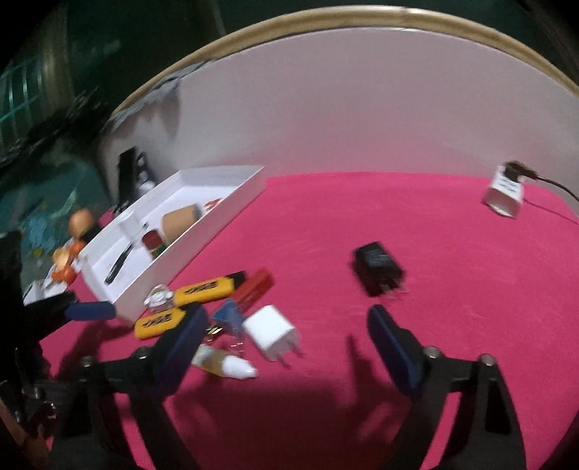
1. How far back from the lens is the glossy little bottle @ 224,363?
13.2 centimetres
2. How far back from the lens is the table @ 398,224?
22.8 centimetres
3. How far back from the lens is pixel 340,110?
29.3 centimetres
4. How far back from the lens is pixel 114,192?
57.9 centimetres
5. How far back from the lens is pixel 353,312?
16.3 centimetres
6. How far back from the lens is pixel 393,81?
23.5 centimetres
